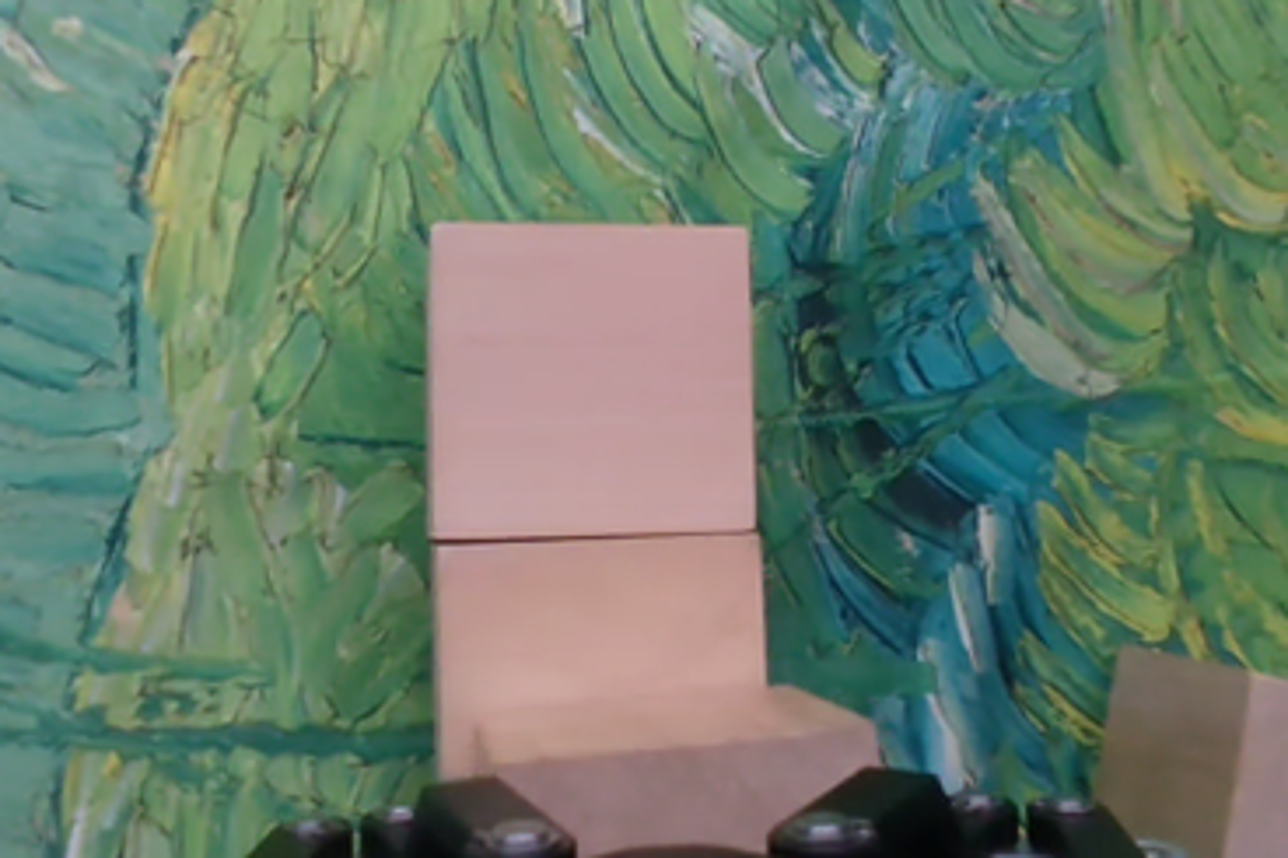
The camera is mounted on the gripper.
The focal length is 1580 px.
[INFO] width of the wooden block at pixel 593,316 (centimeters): 6
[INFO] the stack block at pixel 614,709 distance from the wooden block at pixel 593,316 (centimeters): 7
